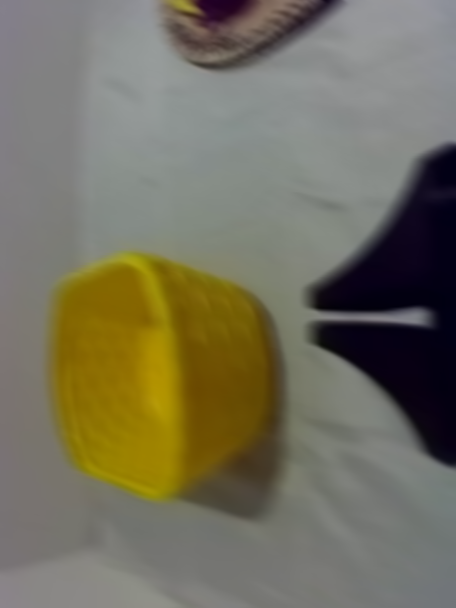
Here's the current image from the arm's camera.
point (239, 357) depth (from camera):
35 centimeters
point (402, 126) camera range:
29 centimeters
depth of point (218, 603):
45 centimeters
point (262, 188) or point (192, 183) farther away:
Point (192, 183)
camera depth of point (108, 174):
61 centimeters
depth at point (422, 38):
27 centimeters
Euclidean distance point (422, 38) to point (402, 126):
7 centimeters
